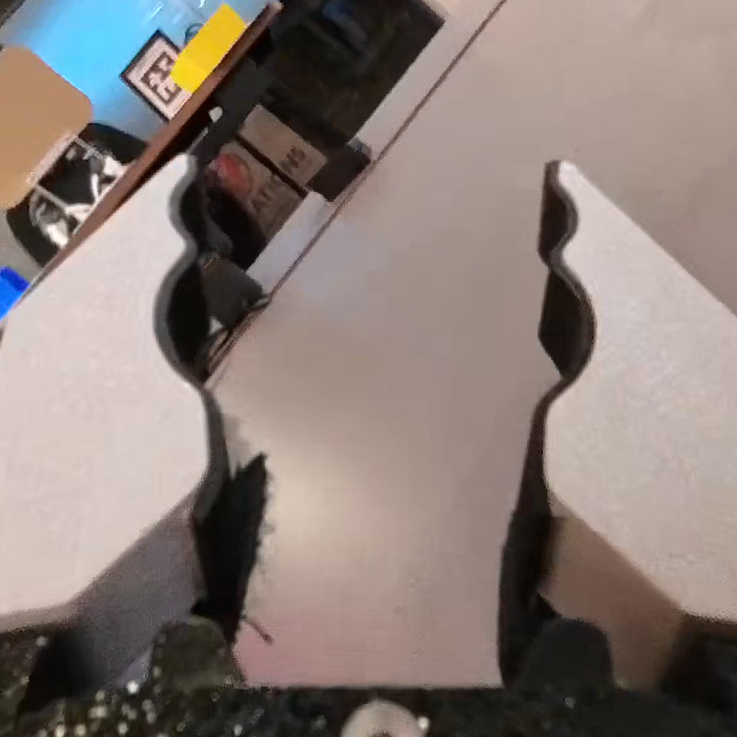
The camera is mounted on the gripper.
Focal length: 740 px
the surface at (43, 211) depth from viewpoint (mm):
2095
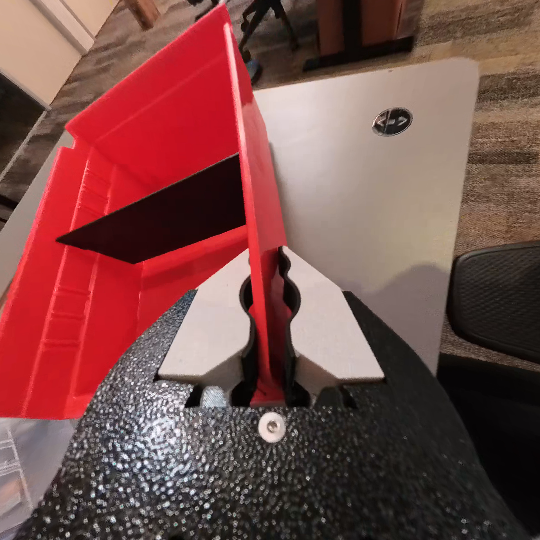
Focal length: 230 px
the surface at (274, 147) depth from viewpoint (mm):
270
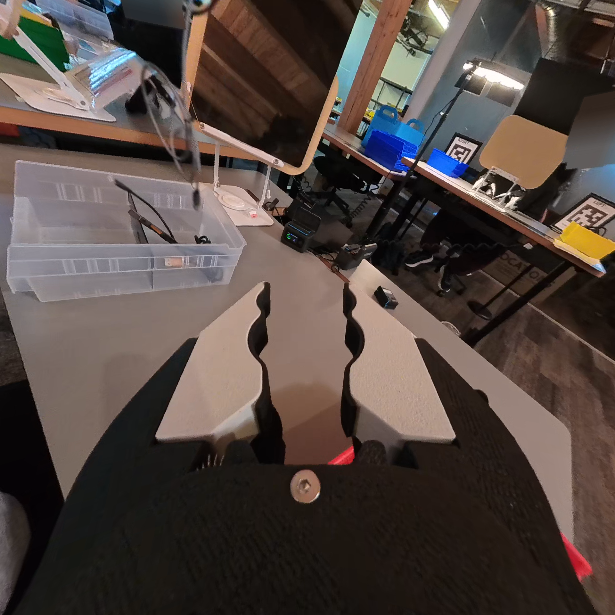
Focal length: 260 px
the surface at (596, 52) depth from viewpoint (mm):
2441
